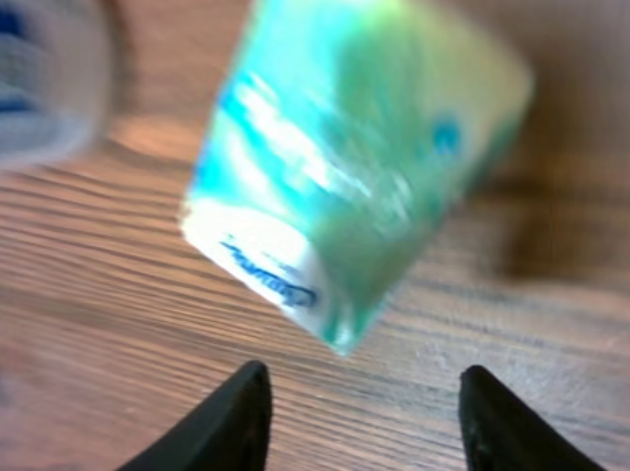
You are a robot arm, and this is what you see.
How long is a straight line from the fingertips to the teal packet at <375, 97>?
approx. 5.9 cm

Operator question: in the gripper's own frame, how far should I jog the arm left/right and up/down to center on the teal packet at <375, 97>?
right: 0.1 cm; up: 5.8 cm

